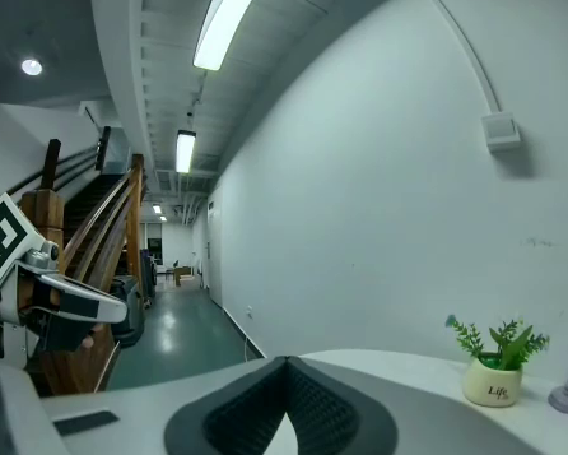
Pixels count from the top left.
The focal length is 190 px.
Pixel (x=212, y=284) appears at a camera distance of 355 cm.
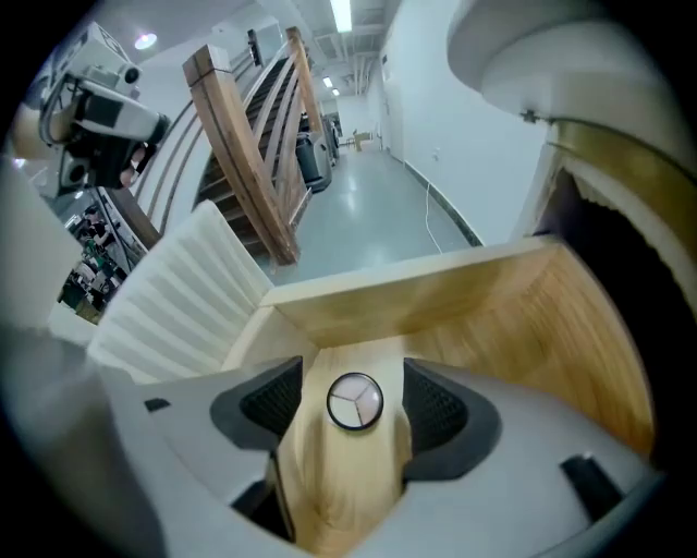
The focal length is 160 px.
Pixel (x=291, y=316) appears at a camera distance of 13 cm.
